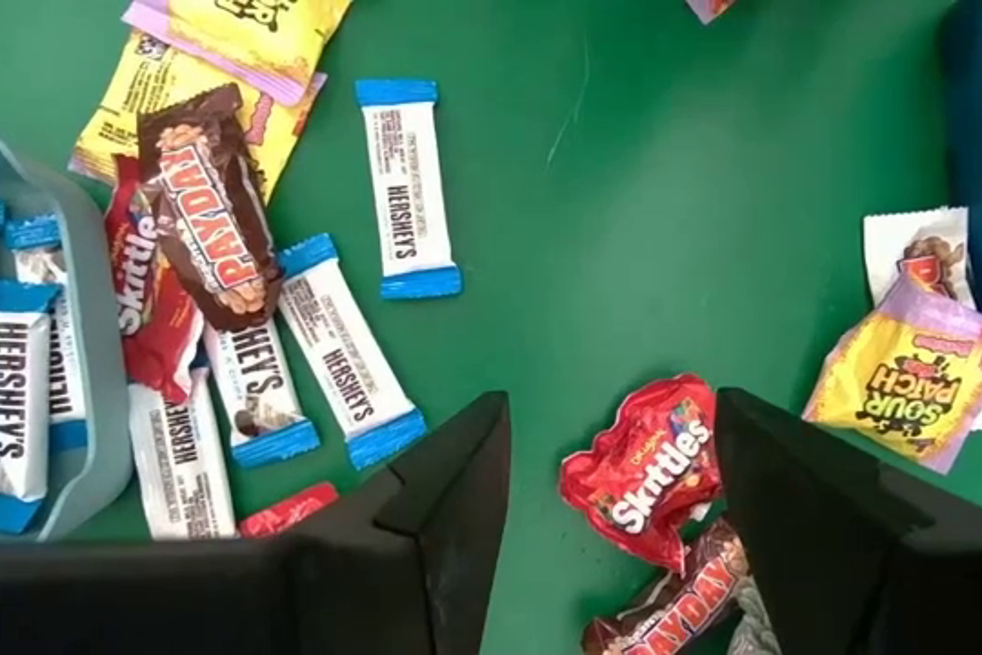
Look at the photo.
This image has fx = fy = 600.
What's the actual width across the yellow-and-purple bag seen at (910, 379)? -> 6.4 centimetres.
Please determine how far apart the yellow-and-purple bag seen at (910, 379) and the blue-and-white bar seen at (406, 188) are. -> 22.3 centimetres.
Give me the range from the camera to the brown wrapper seen at (211, 201). -> 21.9 centimetres.
What's the depth of the yellow-and-purple bag seen at (910, 379) in this frame? -> 24.2 centimetres.
Where along the depth axis is the blue-and-white bar seen at (406, 188), counting from the camera? -> 24.9 centimetres.
